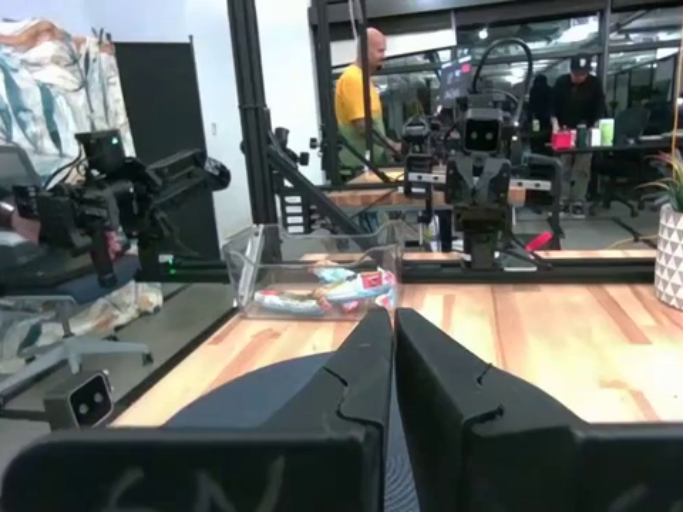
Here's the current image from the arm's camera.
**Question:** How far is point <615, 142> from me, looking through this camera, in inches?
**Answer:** 148.0in

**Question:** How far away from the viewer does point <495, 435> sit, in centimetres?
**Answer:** 5.5cm

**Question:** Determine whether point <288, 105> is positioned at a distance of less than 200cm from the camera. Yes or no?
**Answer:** no

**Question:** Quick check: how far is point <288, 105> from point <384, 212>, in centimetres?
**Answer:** 225.9cm

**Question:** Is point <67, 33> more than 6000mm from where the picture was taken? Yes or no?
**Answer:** no

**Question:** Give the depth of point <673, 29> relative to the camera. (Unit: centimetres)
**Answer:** 413.2cm

